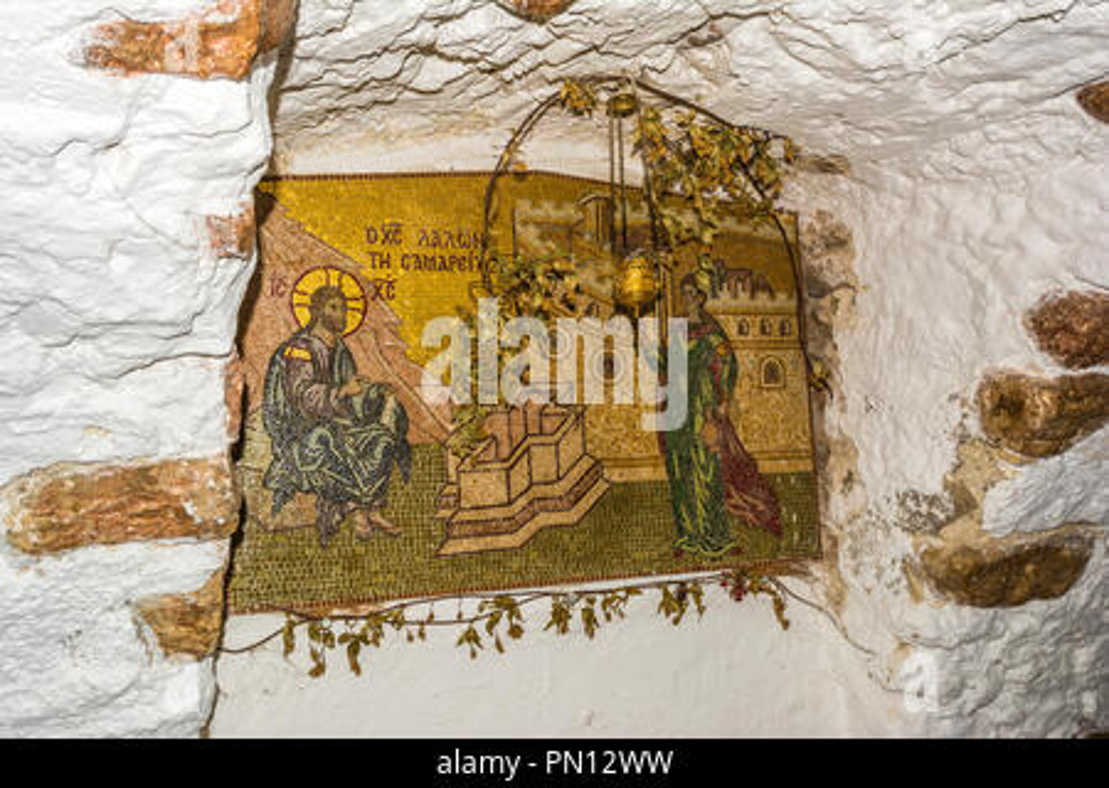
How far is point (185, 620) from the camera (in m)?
1.94
